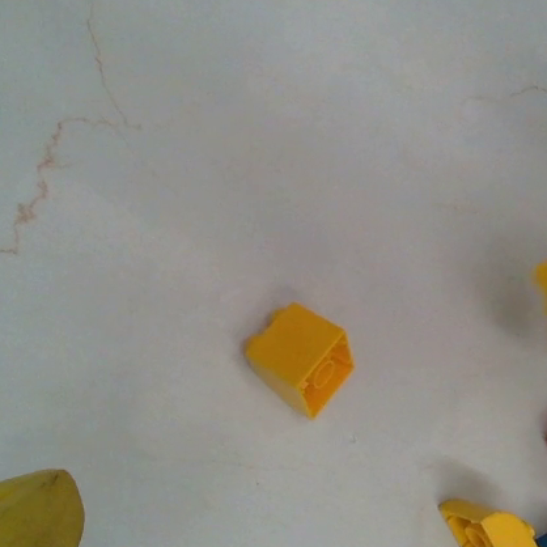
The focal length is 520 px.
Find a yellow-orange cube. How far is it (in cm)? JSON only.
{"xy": [300, 357], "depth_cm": 20.2}
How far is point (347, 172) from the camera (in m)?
0.26
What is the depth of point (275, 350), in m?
0.21
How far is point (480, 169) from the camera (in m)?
0.29
